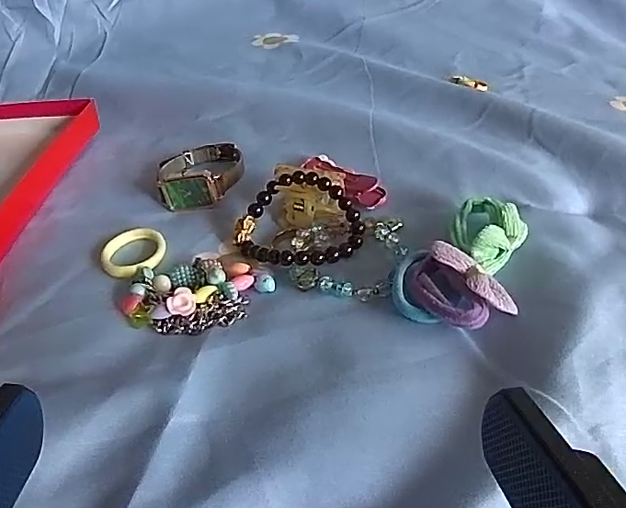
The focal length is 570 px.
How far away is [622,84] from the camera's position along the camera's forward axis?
16.51 inches

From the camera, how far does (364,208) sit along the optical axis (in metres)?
0.32

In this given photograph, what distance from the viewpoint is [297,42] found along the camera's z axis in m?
0.51

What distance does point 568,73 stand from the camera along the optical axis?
0.44 m

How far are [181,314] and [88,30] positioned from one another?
18.94 inches

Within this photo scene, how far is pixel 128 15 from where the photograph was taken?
583mm

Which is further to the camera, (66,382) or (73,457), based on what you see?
(66,382)

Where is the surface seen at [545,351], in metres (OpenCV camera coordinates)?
(0.092, 0.039, 0.209)

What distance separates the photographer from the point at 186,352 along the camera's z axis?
0.24 m

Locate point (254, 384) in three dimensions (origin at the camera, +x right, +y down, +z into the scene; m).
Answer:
(-0.023, 0.052, 0.218)

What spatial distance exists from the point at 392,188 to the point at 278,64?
20.6 cm

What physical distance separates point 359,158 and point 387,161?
0.02 metres

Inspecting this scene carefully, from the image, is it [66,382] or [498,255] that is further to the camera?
[498,255]

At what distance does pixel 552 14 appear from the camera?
49.7 cm

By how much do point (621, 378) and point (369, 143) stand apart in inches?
8.60

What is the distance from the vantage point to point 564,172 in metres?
0.32

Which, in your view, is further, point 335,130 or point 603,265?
point 335,130
